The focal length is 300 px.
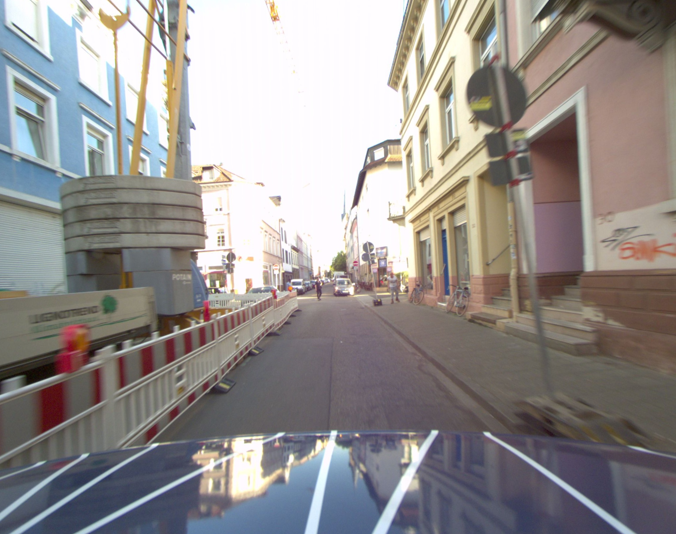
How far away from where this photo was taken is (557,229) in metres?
6.07

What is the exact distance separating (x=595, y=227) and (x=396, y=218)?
12.3 metres

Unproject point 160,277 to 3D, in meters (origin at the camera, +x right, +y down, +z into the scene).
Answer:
(-3.76, 0.23, 6.24)

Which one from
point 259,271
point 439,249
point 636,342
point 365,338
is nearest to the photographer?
point 636,342

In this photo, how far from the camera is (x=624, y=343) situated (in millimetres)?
3966

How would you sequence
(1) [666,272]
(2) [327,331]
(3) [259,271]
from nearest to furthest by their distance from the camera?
(1) [666,272], (2) [327,331], (3) [259,271]

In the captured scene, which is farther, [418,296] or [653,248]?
[418,296]

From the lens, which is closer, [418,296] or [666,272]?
[666,272]

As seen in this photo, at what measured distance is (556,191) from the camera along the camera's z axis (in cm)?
612

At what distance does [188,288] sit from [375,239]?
84.4ft

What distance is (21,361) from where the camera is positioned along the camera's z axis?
244 centimetres

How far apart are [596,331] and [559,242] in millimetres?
2254

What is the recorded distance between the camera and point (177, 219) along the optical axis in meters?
6.17

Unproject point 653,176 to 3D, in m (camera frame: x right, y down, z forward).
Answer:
(3.81, -1.08, 3.71)

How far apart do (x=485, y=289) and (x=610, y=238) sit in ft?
12.1

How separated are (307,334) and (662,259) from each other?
25.1 feet

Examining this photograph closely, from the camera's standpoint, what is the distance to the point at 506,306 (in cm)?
719

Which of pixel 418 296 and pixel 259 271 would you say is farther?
pixel 259 271

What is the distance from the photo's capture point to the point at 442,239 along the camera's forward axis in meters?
11.5

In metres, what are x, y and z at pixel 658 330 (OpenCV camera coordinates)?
(3.85, 0.77, 3.59)

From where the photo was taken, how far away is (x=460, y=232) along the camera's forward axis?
10.3 meters

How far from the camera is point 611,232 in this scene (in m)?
4.28

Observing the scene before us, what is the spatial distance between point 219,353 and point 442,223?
950 centimetres
